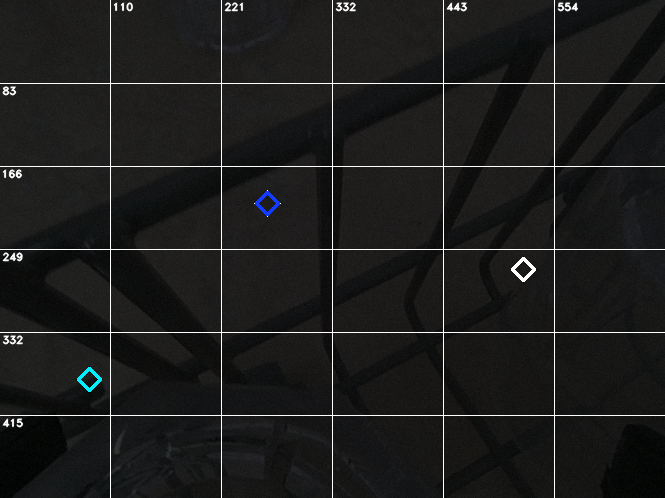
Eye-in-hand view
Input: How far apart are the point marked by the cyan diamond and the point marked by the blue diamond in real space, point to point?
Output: Around 3.8 in.
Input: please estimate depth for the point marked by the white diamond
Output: It's about 9.2 in away.
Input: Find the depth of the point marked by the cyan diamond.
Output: The camera is 8.3 in from the point marked by the cyan diamond.
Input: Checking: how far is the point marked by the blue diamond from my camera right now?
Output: The camera is 9.5 in from the point marked by the blue diamond.
